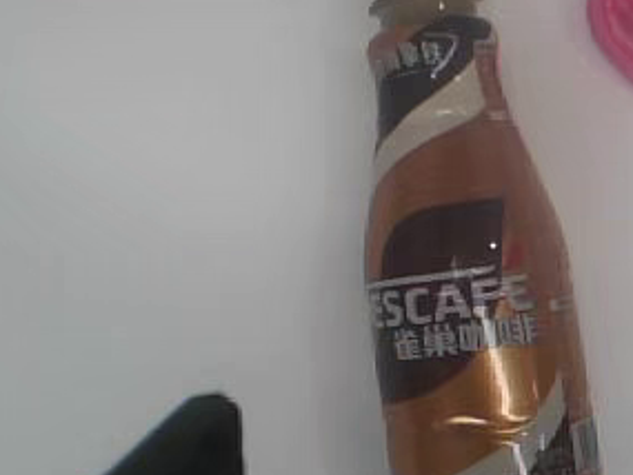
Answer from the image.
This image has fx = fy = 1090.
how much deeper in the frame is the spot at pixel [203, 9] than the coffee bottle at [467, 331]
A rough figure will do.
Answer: about 0.06 m
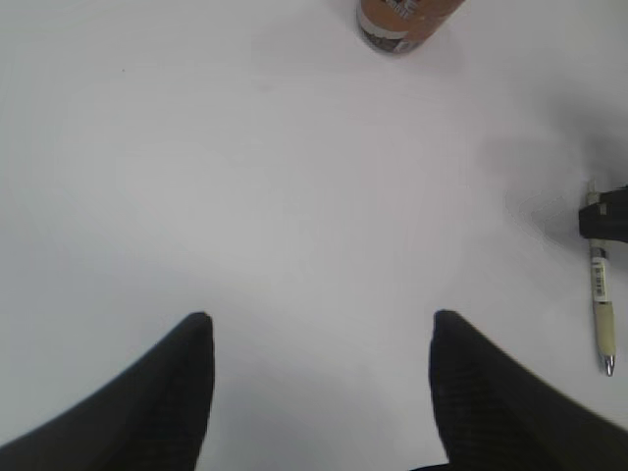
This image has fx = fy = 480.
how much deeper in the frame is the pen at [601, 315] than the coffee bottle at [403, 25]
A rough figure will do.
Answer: about 0.05 m
